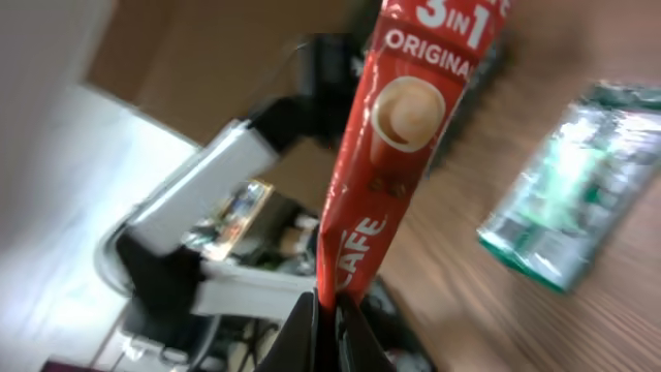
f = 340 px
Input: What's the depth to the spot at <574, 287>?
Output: Approximately 40.1 centimeters.
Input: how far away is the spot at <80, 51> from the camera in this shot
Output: Approximately 208.9 centimeters.
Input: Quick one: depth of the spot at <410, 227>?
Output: Approximately 69.4 centimeters.
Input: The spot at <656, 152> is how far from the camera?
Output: Approximately 38.8 centimeters.
